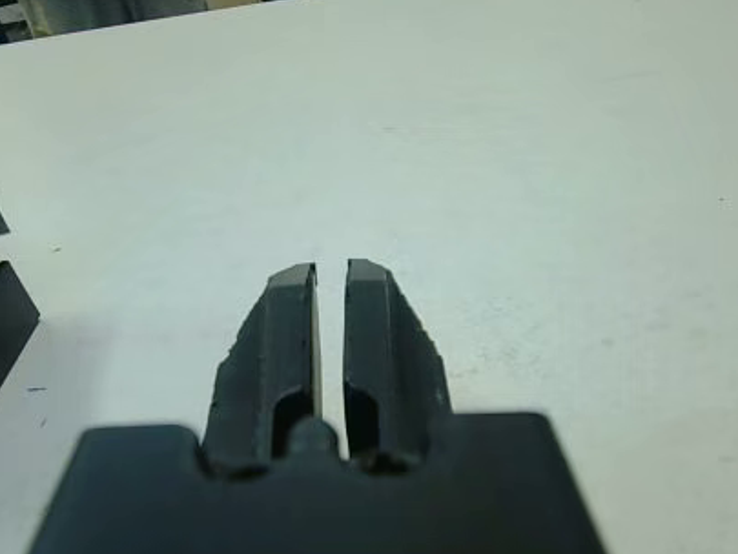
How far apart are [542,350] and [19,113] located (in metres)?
0.378

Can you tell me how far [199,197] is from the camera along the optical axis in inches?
8.80

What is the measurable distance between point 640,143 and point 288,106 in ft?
0.582

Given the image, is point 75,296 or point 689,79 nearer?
point 75,296

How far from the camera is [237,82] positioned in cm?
35.6

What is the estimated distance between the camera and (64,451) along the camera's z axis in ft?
0.389

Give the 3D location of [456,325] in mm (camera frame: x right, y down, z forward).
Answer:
(23, 13, 143)

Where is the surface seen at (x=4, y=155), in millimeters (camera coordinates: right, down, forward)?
(-204, -68, 290)

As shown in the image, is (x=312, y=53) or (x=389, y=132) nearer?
(x=389, y=132)

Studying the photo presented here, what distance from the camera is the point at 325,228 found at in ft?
0.631

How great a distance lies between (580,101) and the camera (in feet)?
0.879

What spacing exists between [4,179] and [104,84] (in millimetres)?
156

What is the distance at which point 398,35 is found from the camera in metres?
0.407

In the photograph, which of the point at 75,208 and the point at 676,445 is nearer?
the point at 676,445

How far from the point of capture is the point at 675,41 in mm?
330

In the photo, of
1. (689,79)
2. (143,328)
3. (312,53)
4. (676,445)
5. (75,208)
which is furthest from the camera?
(312,53)

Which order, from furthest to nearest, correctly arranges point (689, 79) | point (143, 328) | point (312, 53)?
1. point (312, 53)
2. point (689, 79)
3. point (143, 328)

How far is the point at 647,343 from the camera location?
132mm

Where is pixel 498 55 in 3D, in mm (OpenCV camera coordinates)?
(78, -134, 341)

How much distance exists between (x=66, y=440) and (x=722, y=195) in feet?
0.676

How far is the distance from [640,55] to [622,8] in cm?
11.2

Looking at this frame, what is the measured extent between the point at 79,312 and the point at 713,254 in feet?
0.615

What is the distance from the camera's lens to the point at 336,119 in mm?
283
